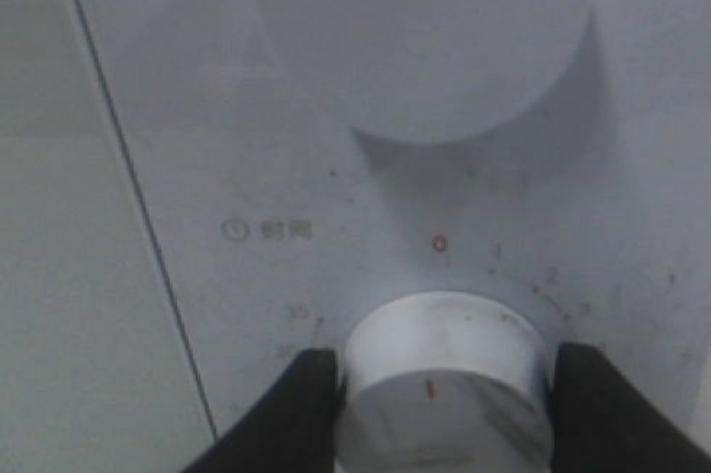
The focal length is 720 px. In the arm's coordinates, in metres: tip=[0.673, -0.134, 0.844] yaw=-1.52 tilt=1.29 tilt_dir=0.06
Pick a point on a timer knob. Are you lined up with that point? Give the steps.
Timer knob: pixel (438, 414)
Spot straight below the gripper: (442, 400)
Error right in the picture: about -0.001 m
Error up in the picture: about -0.008 m
Picture right, in the arm's axes = (cos(yaw), sin(yaw)) = (cos(-1.52), sin(-1.52)) = (0.051, -0.999)
Picture up, in the arm's axes = (-sin(yaw), cos(yaw)) = (0.999, 0.051)
Move = error right * picture right + error up * picture up = -0.001 * (0.051, -0.999) + (-0.008) * (0.999, 0.051) = (-0.008, 0.001) m
Target = tip + move = (0.673, -0.134) + (-0.008, 0.001) = (0.665, -0.133) m
Length of the move = sqrt((-0.008)^2 + 0.001^2) = 0.008 m
Lined up (within 0.02 m)? 0.008 < 0.02, so yes
